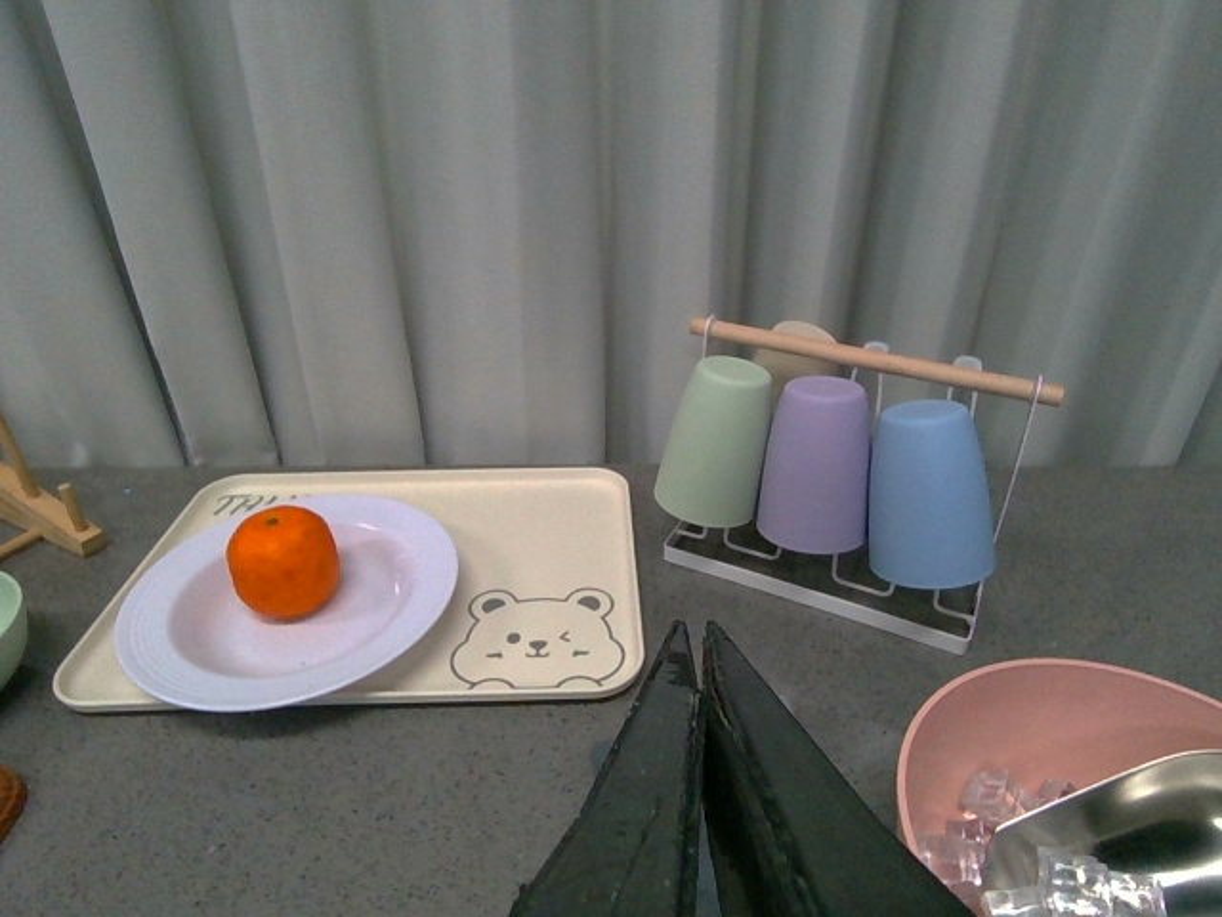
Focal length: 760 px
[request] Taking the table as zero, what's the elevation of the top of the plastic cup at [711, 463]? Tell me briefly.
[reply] It reaches 16.3 cm.
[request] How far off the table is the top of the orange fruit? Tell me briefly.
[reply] It reaches 7.8 cm.
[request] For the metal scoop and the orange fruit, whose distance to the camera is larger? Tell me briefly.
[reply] The orange fruit is the more distant one.
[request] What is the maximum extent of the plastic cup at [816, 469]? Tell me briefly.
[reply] Best guess, 11.8 cm.
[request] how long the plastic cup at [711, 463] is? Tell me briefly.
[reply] Around 12.1 cm long.
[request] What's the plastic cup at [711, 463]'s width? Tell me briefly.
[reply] I'd say 6.6 cm.
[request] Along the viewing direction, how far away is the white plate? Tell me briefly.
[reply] 50.2 cm or so.
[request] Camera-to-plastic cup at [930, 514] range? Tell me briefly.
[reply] Around 47.0 cm.
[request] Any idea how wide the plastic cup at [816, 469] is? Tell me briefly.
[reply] Around 6.6 cm across.
